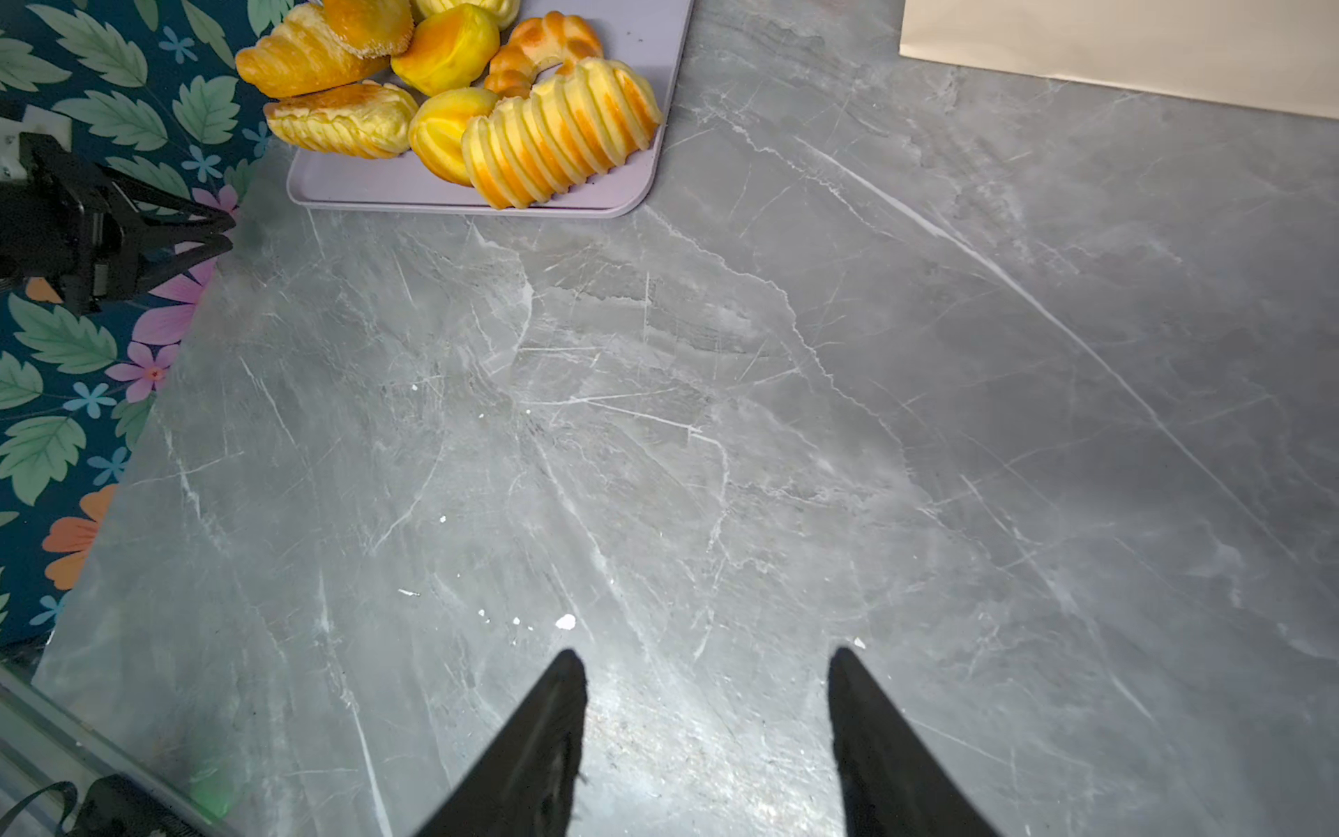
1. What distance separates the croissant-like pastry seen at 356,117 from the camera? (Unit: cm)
It's roughly 40.1 cm from the lens.
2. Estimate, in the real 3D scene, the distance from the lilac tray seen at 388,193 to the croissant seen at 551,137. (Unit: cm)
Around 20.4 cm.
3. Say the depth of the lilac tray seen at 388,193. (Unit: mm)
The depth is 431 mm.
